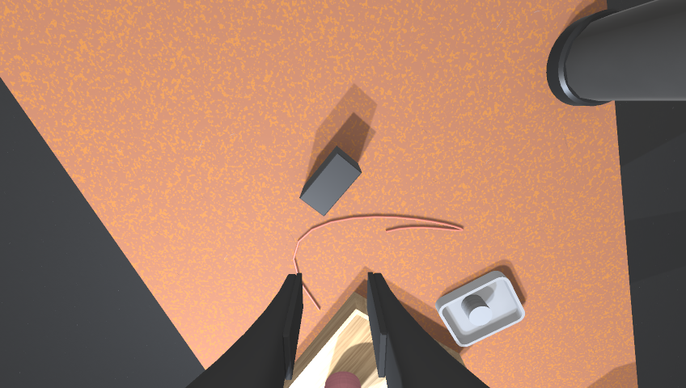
Q1. Do we move right or left to line up with the tray near (493, 296)?
A1. Right.

Q2. What's the horizontal offset of the block from the tool tip in this view? I need it in millimeters. No need to be exact.
A2. Left by 4 millimetres.

Q3. State whether the cylinder appears left or right of the gripper.
A3. Right.

Q4. How far left or right of the fingertips is the spot at pixel (454, 255)? I need it in millimeters. No need to be exact.
A4. Right by 154 millimetres.

Q5. In the tool frame, what's the up-or-down component of the offset to the cylinder from the tool axis? I need it in millimeters. No need to be exact.
A5. Down by 168 millimetres.

Q6. From fingertips to the spot at pixel (162, 19), what's the distance? I need it in millimeters. No need to be exact.
A6. 316 millimetres.

Q7. How far ahead of the fingertips is the tray near (493, 296), measured along the gripper's pointing direction? I need it in millimeters. No need to be exact.
A7. 221 millimetres.

Q8. How far must the end effector travel sideways and vertically to aim directly at the spot at pixel (613, 163)? I need it in millimeters. No need to be exact.
A8. Right by 332 millimetres / up by 16 millimetres.

